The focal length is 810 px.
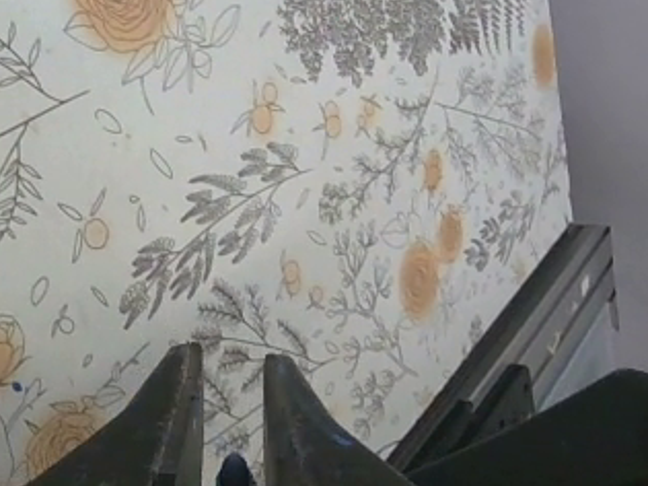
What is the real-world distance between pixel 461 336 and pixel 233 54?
22.8 cm

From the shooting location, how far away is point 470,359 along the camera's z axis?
460mm

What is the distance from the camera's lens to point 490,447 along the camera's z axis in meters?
0.163

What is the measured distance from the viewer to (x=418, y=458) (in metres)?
0.407

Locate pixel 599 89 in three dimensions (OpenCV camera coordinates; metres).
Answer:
(0.195, -0.109, 0.601)

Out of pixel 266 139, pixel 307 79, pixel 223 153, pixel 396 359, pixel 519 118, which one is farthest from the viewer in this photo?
pixel 519 118

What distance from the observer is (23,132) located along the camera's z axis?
21.1cm

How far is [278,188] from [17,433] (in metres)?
0.137

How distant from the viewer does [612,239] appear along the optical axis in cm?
65.6

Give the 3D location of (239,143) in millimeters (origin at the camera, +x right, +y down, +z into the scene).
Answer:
(-30, -35, 287)

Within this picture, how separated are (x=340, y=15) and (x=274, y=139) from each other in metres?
0.070

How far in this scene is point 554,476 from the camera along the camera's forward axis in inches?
5.94

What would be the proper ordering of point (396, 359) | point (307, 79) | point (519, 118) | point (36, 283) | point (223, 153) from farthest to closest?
point (519, 118) → point (396, 359) → point (307, 79) → point (223, 153) → point (36, 283)

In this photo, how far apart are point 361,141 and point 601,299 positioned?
14.72 inches

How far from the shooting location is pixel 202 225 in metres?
0.272

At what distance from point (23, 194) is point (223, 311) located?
91 mm

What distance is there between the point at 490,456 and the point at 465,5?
328 millimetres

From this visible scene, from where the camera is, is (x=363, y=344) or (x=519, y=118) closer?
(x=363, y=344)

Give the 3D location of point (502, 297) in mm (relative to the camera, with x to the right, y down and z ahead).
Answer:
(106, 33, 495)

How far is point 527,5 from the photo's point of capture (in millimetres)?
517

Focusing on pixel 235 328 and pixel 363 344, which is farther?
pixel 363 344

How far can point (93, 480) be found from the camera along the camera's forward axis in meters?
0.083
